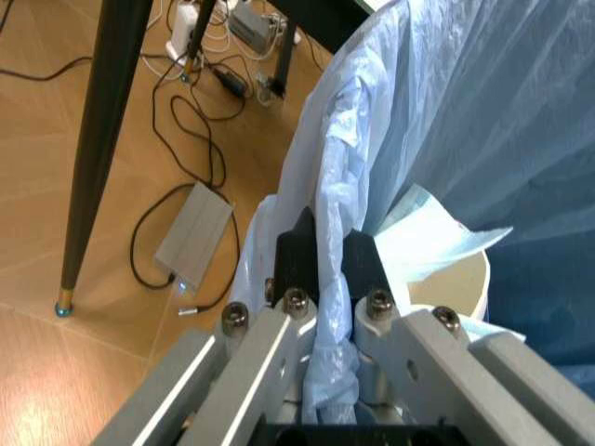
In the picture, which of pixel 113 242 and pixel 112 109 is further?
pixel 113 242

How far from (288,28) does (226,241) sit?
922 millimetres

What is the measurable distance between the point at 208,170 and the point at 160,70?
0.366 metres

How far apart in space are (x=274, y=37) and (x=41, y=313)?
1325 mm

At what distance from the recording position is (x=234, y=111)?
1253 mm

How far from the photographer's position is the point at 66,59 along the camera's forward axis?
959mm

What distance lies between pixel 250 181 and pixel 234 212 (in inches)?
5.30

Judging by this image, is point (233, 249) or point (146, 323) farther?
point (233, 249)

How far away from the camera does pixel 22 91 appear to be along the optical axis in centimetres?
84.8

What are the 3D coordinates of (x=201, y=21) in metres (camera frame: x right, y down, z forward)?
(-0.319, -0.513, 1.008)

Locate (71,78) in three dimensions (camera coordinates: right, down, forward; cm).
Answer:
(-70.8, -34.7, 94.0)

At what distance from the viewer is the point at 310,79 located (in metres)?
1.657

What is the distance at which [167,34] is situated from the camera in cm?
122.9

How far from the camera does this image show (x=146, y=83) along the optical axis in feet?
3.535

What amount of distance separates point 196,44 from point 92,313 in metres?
0.747

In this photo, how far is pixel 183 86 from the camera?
1161 millimetres

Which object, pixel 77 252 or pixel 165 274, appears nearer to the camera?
pixel 77 252

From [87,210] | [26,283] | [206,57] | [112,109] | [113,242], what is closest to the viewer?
[112,109]

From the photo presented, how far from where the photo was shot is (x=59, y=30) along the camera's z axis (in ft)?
3.243

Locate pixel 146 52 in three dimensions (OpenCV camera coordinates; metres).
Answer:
(-0.567, -0.491, 1.135)

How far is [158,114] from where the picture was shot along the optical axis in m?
1.048

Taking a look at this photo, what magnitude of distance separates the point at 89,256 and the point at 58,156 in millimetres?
249

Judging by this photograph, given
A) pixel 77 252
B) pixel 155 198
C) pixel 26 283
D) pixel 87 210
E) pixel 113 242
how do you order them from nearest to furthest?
pixel 87 210 < pixel 77 252 < pixel 26 283 < pixel 113 242 < pixel 155 198
